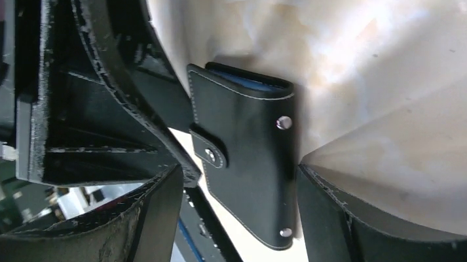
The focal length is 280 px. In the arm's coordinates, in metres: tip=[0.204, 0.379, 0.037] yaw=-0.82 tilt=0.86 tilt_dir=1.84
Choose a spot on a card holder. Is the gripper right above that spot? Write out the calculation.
Card holder: at (242, 131)
Spot straight below the gripper: (254, 161)
Gap right in the picture ≈ -0.009 m
Gap up in the picture ≈ 0.017 m
Picture right, in the arm's axes = (cos(yaw), sin(yaw)) = (cos(-0.82), sin(-0.82)) = (0.682, -0.731)
Picture up, in the arm's axes = (-sin(yaw), cos(yaw)) = (0.731, 0.682)
Move = gap right * picture right + gap up * picture up = -0.009 * (0.682, -0.731) + 0.017 * (0.731, 0.682) = (0.006, 0.018) m
Target = tip + move = (0.204, 0.379) + (0.006, 0.018) = (0.210, 0.397) m
Distance to move = sqrt(0.006^2 + 0.018^2) = 0.019 m
Lined up (within 0.02 m)? 0.019 < 0.02, so yes
